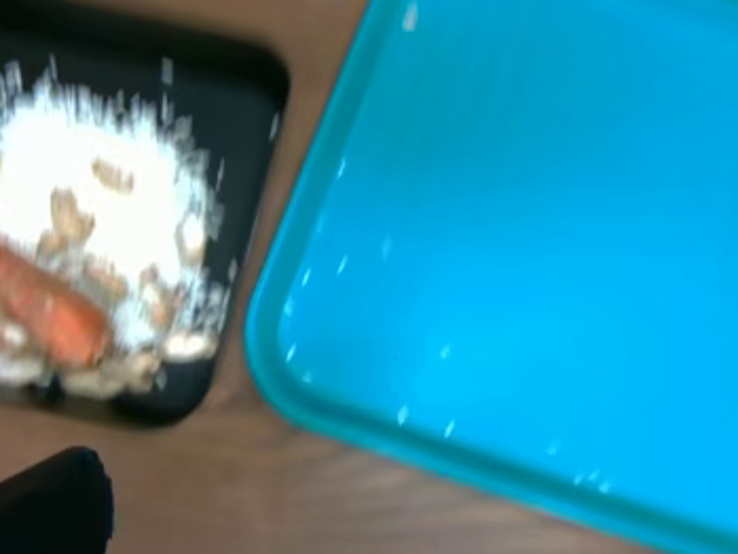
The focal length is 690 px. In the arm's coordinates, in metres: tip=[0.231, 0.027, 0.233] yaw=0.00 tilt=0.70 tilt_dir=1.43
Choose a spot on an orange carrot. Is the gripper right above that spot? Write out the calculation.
Orange carrot: pixel (53, 314)
Going straight down, the gripper lands at: (377, 430)
Offset right in the image ≈ -0.138 m
Offset up in the image ≈ 0.048 m
Image right, in the arm's axes = (cos(yaw), sin(yaw)) = (cos(0.00), sin(0.00)) = (1.000, 0.000)
Image up, in the arm's axes = (-sin(yaw), cos(yaw)) = (0.000, 1.000)
Move = offset right × image right + offset up × image up = -0.138 × (1.000, 0.000) + 0.048 × (0.000, 1.000) = (-0.138, 0.048) m
Goal = tip + move = (0.231, 0.027) + (-0.138, 0.048) = (0.093, 0.075) m
Length of the move = √((-0.138)² + 0.048²) = 0.146 m
Lined up (within 0.02 m)? 0.146 ≥ 0.02, so no
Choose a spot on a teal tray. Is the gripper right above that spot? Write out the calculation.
Teal tray: pixel (679, 252)
Going straight down, the gripper lands at: (377, 430)
Offset right in the image ≈ 0.158 m
Offset up in the image ≈ 0.091 m
Image right, in the arm's axes = (cos(yaw), sin(yaw)) = (cos(0.00), sin(0.00)) = (1.000, 0.000)
Image up, in the arm's axes = (-sin(yaw), cos(yaw)) = (0.000, 1.000)
Move = offset right × image right + offset up × image up = 0.158 × (1.000, 0.000) + 0.091 × (0.000, 1.000) = (0.158, 0.091) m
Goal = tip + move = (0.231, 0.027) + (0.158, 0.091) = (0.389, 0.118) m
Length of the move = √(0.158² + 0.091²) = 0.182 m
Lined up (within 0.02 m)? 0.182 ≥ 0.02, so no
